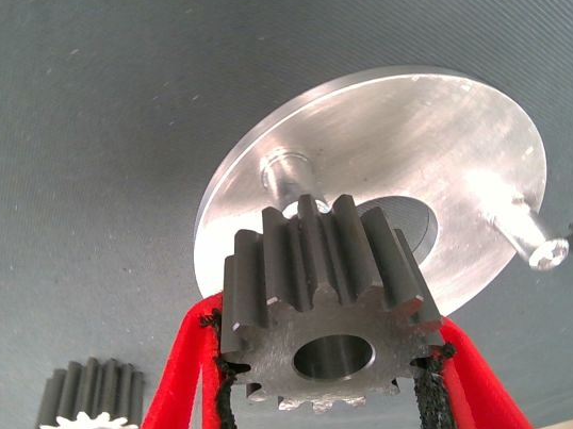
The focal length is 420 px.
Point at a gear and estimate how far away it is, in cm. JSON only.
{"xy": [330, 312], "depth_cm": 7.0}
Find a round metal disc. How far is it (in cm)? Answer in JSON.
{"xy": [429, 134], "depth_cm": 13.2}
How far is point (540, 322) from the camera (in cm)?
23.5
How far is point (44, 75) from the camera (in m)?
0.105
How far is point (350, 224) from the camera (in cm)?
7.7
